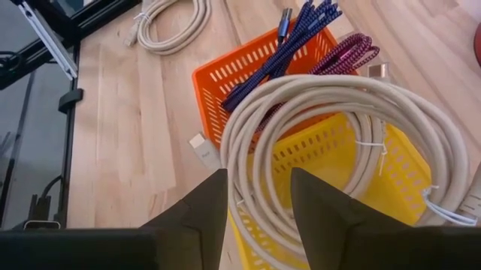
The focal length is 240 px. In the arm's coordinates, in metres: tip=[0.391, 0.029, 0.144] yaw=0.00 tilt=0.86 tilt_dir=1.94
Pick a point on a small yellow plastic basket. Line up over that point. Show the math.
Small yellow plastic basket: pixel (318, 150)
Spot straight below the gripper: (310, 216)
Gap right in the image ≈ 0.017 m
Gap up in the image ≈ 0.058 m
Image right, in the arm's axes = (cos(yaw), sin(yaw)) = (cos(0.00), sin(0.00)) = (1.000, 0.000)
Image up, in the arm's axes = (-sin(yaw), cos(yaw)) = (0.000, 1.000)
Move = gap right · image right + gap up · image up = 0.017 · (1.000, 0.000) + 0.058 · (0.000, 1.000) = (0.017, 0.058) m
Target = tip + move = (0.391, 0.029) + (0.017, 0.058) = (0.408, 0.087) m
Length of the move = √(0.017² + 0.058²) = 0.060 m
Lined up before the move (within 0.02 m)? 0.060 ≥ 0.02, so no
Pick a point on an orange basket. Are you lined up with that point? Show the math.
Orange basket: pixel (216, 77)
Spot straight below the gripper: (310, 216)
Gap right in the image ≈ -0.087 m
Gap up in the image ≈ 0.159 m
Image right, in the arm's axes = (cos(yaw), sin(yaw)) = (cos(0.00), sin(0.00)) = (1.000, 0.000)
Image up, in the arm's axes = (-sin(yaw), cos(yaw)) = (0.000, 1.000)
Move = gap right · image right + gap up · image up = -0.087 · (1.000, 0.000) + 0.159 · (0.000, 1.000) = (-0.087, 0.159) m
Target = tip + move = (0.391, 0.029) + (-0.087, 0.159) = (0.304, 0.188) m
Length of the move = √((-0.087)² + 0.159²) = 0.181 m
Lined up (within 0.02 m)? 0.181 ≥ 0.02, so no
